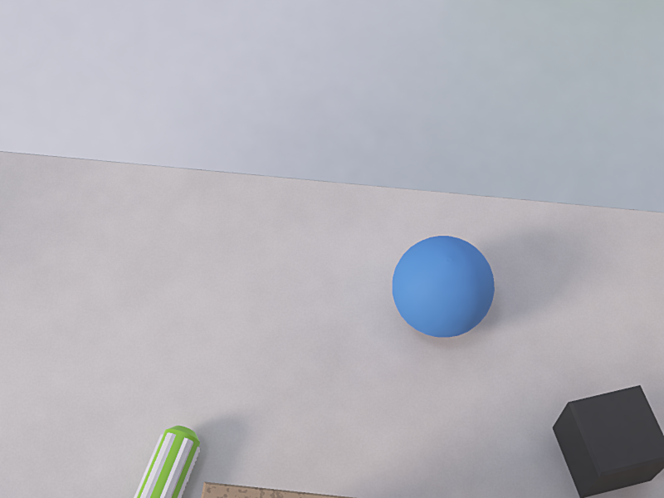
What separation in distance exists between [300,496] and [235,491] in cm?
1.9

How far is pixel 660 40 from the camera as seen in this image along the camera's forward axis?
144.4cm

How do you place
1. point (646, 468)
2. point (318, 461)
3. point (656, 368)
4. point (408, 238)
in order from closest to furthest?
point (646, 468) → point (318, 461) → point (656, 368) → point (408, 238)

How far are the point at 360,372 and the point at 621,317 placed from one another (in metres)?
0.12

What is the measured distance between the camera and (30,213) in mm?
407

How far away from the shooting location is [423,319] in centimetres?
34.8

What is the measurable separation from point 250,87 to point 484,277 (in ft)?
3.57

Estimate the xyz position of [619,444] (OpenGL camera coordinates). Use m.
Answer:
(0.106, -0.072, -0.317)

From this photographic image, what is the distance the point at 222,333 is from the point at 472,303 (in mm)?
109

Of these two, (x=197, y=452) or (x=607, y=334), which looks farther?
(x=607, y=334)

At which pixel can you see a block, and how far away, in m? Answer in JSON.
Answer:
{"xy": [610, 441], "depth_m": 0.318}

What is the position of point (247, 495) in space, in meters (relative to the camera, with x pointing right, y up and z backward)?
(-0.025, -0.072, -0.251)

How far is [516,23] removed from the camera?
4.801 ft

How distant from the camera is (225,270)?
39.1 centimetres

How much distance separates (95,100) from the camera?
4.485 feet

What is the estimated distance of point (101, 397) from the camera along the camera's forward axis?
0.36 meters

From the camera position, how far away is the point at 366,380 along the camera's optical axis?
0.36 meters

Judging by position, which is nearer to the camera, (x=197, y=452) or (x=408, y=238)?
(x=197, y=452)
